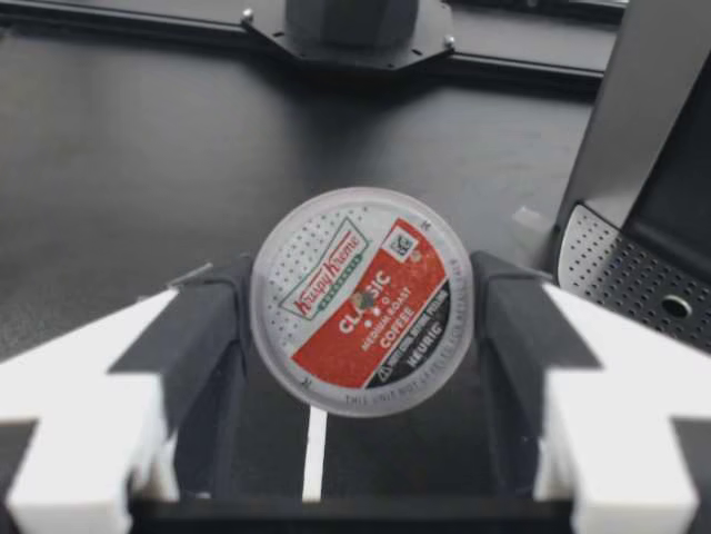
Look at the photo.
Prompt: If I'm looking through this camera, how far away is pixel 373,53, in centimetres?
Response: Roughly 63.2 centimetres.

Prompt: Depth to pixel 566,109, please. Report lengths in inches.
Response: Roughly 25.9 inches.

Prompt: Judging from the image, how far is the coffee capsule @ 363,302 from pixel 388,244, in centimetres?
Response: Roughly 1.1 centimetres.

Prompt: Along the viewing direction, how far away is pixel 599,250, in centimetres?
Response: Roughly 46.8 centimetres.

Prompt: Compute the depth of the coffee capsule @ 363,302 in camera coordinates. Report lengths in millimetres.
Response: Roughly 121 millimetres.

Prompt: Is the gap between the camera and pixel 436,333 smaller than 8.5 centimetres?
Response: Nope.

